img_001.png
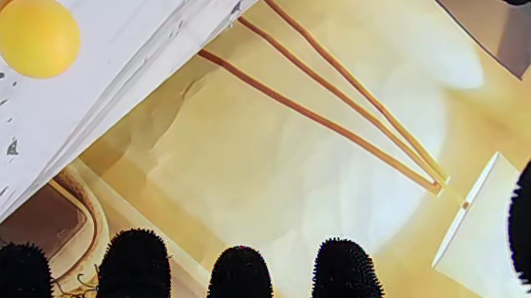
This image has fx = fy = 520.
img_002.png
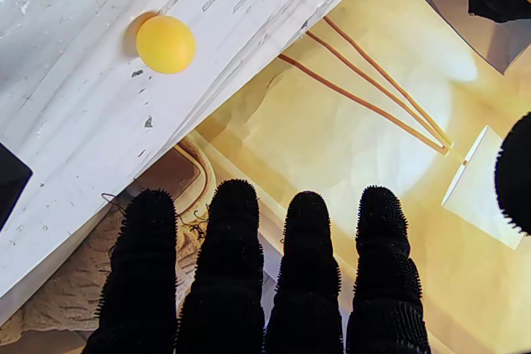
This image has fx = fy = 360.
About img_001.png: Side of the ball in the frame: left.
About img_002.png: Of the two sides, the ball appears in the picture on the left.
